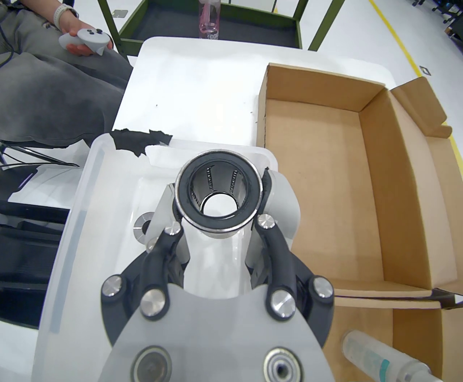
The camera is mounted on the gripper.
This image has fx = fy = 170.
Horizontally in the photo, is the path from the bottle at pixel column 376, row 356 to the tray at pixel column 72, row 217 to the right or to the left?
1. right 2. left
-> 2.
Please say whether the bottle at pixel column 376, row 356 appears left or right of the cylindrical bearing at pixel column 219, row 221 in the photo.
1. right 2. left
-> 1.
Picture-wise, is the bottle at pixel column 376, row 356 up or down from the tray at pixel column 72, row 217?
1. down 2. up
-> 1.
When the bottle at pixel column 376, row 356 is moved to the cylindrical bearing at pixel column 219, row 221, is the motion up or down in the image?
1. up 2. down
-> 1.
With respect to the camera, is the cylindrical bearing at pixel column 219, row 221 moved farther or closer when it's brought to the tray at pixel column 72, row 217?
1. farther 2. closer
-> 1.
Is the cylindrical bearing at pixel column 219, row 221 wider than what fits between fingers that open to 3 cm?
1. Yes 2. No
-> 1.
Imagine the robot picked up the bottle at pixel column 376, row 356 and placed it at the cylindrical bearing at pixel column 219, row 221. Would it have moved the object closer to the camera or farther from the camera?
1. farther 2. closer
-> 2.
